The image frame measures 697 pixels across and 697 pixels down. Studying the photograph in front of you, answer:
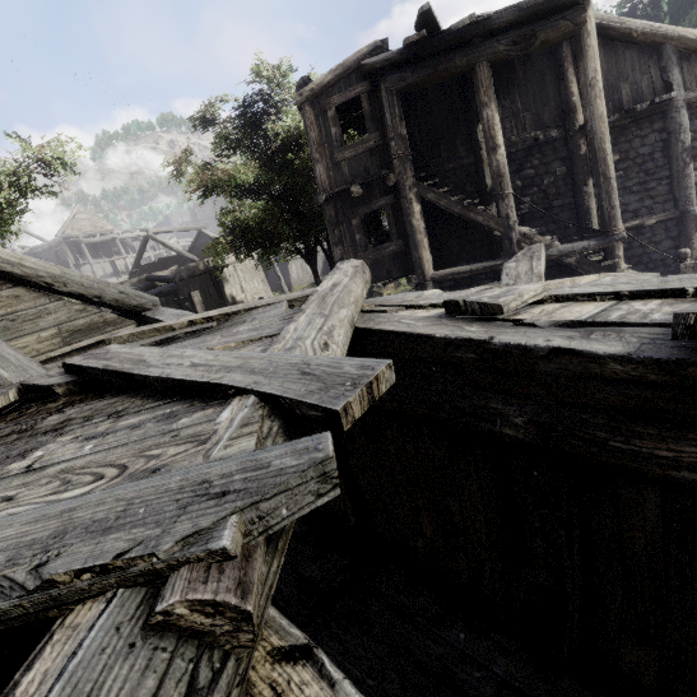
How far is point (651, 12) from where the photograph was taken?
28294 millimetres

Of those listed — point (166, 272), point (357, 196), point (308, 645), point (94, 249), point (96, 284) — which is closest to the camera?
point (308, 645)

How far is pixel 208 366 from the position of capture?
2.05 m

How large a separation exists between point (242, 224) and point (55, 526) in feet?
54.5

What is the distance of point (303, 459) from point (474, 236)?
13179 millimetres

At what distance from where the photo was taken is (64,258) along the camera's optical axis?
3903 centimetres

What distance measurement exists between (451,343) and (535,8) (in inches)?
407

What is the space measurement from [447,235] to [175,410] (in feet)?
41.5

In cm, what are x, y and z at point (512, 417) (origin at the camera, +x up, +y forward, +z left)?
(-46, 281, -110)

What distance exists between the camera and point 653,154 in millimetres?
11818

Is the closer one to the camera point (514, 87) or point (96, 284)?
point (96, 284)

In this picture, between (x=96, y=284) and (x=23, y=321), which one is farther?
(x=96, y=284)

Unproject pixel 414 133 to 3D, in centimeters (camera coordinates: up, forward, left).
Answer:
(653, 1245, -197)

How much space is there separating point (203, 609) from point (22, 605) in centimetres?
43

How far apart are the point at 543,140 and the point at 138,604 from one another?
14.2m

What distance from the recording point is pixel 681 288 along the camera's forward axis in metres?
3.12

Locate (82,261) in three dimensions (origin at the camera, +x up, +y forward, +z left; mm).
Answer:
(8319, 37521, 25537)

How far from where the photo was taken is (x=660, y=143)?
11.7 metres

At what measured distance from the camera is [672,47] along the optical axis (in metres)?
11.0

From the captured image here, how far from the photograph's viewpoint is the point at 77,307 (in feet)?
20.6

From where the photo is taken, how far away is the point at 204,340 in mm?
3018

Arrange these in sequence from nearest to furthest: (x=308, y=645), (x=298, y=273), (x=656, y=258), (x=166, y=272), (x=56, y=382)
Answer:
(x=308, y=645) < (x=56, y=382) < (x=656, y=258) < (x=166, y=272) < (x=298, y=273)

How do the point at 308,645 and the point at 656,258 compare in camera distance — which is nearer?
the point at 308,645
